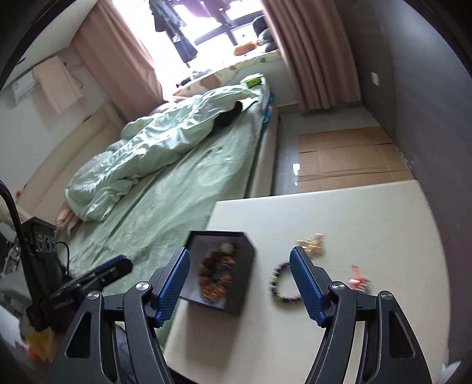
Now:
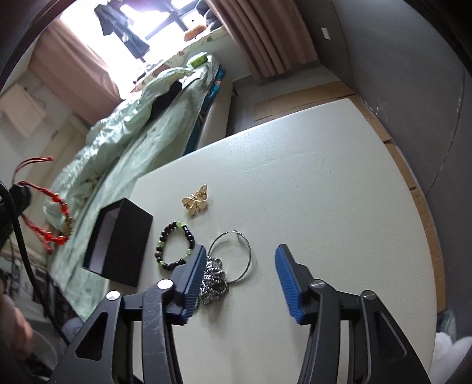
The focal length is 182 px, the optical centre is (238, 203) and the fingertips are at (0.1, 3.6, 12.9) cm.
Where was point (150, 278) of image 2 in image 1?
[261, 309]
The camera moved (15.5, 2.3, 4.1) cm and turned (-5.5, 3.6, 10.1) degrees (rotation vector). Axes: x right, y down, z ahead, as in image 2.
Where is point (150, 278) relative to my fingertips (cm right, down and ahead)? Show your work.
Same point in image 1: (261, 309)
Lens distortion: too large to triangulate
Depth: about 20.0 cm
Right of the camera: about -11.3 cm
Down from the camera: about 9.7 cm
From the fingertips = (right, down, depth) - fingertips = (-11.3, 9.7, 20.0) - (0.1, 3.6, 12.9) = (-11.4, 6.1, 7.1) cm
Would the fingertips close on that exact spot? no
